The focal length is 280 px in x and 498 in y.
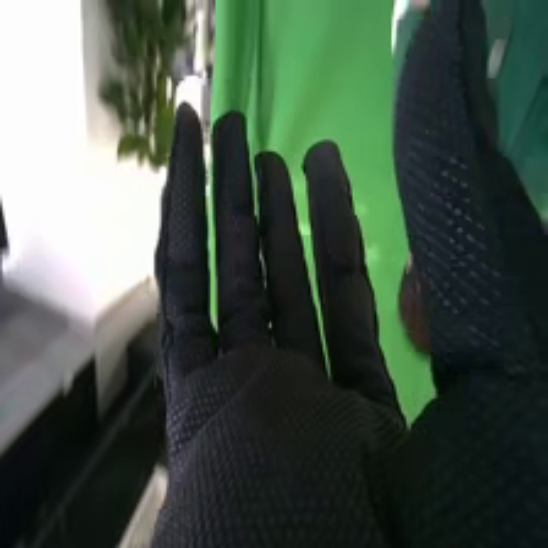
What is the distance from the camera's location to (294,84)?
1.345 meters

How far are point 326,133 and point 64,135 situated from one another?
3128 millimetres

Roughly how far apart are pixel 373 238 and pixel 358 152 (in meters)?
0.245

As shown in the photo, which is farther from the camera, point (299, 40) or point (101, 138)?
point (101, 138)

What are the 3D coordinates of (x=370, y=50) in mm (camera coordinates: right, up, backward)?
(423, 562, -1238)

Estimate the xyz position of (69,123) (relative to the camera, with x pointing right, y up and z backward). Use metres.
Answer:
(-2.272, 0.919, -3.008)

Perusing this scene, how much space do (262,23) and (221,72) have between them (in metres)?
0.246

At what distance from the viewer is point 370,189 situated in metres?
1.327

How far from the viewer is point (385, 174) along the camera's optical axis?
1303 mm

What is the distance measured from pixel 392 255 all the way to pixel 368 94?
448 mm

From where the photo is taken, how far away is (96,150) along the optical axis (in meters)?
3.077

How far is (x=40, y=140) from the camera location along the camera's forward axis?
3.056 meters

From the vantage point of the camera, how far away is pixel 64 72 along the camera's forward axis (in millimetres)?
2916

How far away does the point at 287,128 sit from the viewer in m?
1.389

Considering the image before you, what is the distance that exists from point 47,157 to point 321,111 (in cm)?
331.5

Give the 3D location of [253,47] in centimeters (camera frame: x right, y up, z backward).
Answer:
(-11.8, 63.7, -139.1)

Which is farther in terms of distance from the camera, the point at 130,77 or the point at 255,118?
the point at 130,77

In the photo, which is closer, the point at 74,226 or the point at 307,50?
the point at 307,50

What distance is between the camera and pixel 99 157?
3.093 meters

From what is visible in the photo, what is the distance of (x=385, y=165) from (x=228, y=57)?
32.05 inches

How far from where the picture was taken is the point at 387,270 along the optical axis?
4.471 feet
